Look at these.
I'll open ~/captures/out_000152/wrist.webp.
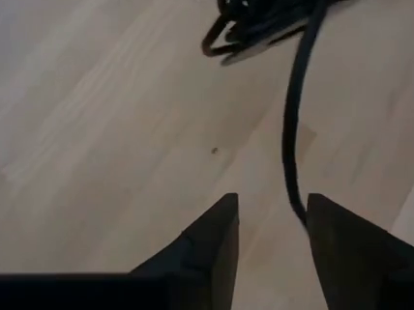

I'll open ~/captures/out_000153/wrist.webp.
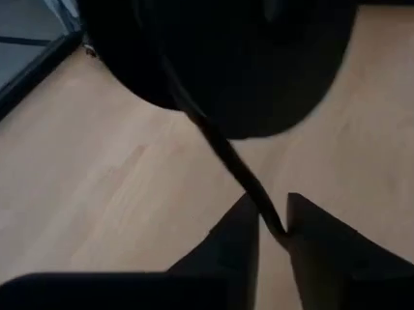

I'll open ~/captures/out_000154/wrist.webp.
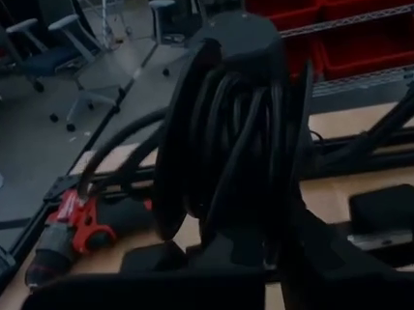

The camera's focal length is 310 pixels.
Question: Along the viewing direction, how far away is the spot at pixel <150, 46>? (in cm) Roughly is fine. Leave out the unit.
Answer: 409

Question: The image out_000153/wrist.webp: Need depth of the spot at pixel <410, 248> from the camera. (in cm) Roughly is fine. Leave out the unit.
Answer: 18

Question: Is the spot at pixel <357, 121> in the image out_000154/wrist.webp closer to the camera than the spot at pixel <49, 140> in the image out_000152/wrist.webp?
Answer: no

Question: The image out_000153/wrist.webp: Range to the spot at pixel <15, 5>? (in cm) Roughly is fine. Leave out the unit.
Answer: 289

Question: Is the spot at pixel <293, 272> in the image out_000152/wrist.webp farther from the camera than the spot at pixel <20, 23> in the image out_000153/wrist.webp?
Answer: no

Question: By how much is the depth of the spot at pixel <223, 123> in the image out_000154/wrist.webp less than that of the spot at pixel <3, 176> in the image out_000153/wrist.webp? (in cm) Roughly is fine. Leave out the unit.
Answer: 24

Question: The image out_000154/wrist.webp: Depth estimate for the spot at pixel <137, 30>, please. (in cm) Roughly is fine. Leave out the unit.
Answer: 460

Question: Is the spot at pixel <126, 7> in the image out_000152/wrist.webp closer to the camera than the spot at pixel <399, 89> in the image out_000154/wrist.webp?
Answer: yes

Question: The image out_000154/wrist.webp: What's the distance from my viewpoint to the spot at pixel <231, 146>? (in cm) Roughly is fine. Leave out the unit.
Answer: 10

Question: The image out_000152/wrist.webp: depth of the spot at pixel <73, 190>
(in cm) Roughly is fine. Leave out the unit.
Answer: 23

